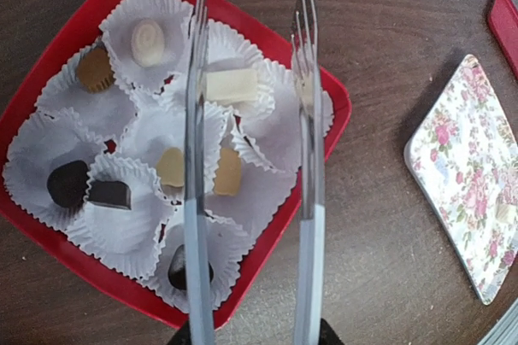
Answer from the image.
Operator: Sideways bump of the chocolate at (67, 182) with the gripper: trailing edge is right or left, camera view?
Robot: Right.
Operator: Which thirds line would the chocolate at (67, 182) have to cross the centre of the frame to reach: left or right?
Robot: Right.
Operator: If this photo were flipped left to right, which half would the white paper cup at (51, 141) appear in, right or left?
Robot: Right.
